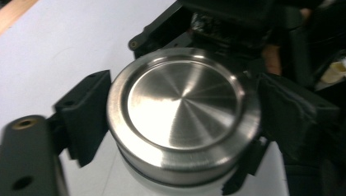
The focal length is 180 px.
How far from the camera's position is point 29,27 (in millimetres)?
354

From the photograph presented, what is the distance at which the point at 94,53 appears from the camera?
0.31 m

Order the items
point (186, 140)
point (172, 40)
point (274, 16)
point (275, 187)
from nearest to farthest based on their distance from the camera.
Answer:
point (186, 140), point (274, 16), point (172, 40), point (275, 187)

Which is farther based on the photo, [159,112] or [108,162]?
[108,162]

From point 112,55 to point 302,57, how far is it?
28.0cm

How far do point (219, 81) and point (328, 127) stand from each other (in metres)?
0.04

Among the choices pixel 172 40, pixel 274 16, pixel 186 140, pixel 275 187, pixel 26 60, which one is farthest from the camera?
pixel 26 60

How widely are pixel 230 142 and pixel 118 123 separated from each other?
0.05 meters

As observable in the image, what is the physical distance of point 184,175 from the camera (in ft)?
0.22

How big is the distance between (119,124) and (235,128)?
49mm

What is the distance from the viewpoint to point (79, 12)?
388mm

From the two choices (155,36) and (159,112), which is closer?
(159,112)

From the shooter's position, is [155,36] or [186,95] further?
[155,36]

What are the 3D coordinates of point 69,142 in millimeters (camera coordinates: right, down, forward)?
(-41, 18, 71)

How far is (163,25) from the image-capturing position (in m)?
0.13

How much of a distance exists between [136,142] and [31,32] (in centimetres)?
40.6

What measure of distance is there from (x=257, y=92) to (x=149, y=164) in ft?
0.19

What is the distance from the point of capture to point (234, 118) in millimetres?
78

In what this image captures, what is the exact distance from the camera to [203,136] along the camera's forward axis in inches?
2.90

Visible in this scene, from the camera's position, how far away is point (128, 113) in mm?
79

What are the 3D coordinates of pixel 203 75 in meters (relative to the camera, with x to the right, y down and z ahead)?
(0.016, -0.011, 0.091)

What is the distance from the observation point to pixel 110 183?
0.20 metres

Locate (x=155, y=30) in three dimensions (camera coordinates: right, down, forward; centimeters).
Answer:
(-1.3, -4.8, 12.7)
